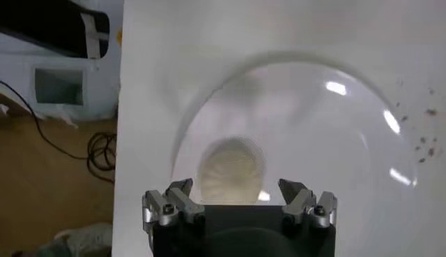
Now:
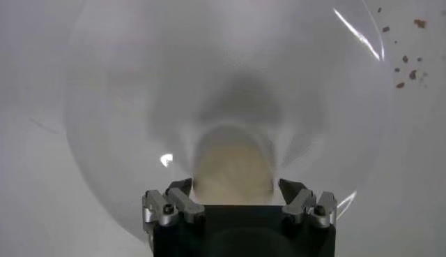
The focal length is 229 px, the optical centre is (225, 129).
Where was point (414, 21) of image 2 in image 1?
[427, 111]
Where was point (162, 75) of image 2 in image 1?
[238, 163]
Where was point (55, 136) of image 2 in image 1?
hidden
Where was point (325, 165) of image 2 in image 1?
[366, 227]
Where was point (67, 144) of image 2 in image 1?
hidden
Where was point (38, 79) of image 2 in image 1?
[149, 170]
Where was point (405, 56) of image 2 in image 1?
[422, 138]
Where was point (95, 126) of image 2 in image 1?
hidden
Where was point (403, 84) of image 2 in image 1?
[424, 159]
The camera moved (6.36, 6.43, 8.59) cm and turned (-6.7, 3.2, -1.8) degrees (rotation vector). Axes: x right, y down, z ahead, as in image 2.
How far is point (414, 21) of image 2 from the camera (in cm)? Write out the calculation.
In image 1: (427, 111)
Lens distortion: small
Without the rotation = (427, 111) rotated by (6.7, -3.2, 1.8) degrees = (409, 91)
Disparity in y = 91 - 21 = 70 px
Pixels from centre = 91 - 129 = -38 px
Depth = (focal length * move down - pixels from centre * move ahead) / disparity = (229 * 6.43 - (-38) * 8.59) / 70 = (1472.47 - (-326.42)) / 70 = 1798.89 / 70 = 25.7 cm
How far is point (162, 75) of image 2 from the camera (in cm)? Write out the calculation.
In image 1: (238, 163)
Lens distortion: small
Without the rotation = (238, 163) rotated by (6.7, -3.2, 1.8) degrees = (224, 136)
Disparity in x = 224 - 162 = 62 px
Pixels from centre = 224 - 225 = -1 px
Depth = (focal length * move right - pixels from centre * move ahead) / disparity = (229 * 6.36 - (-1) * 8.59) / 62 = (1456.44 - (-8.59)) / 62 = 1465.03 / 62 = 23.6 cm
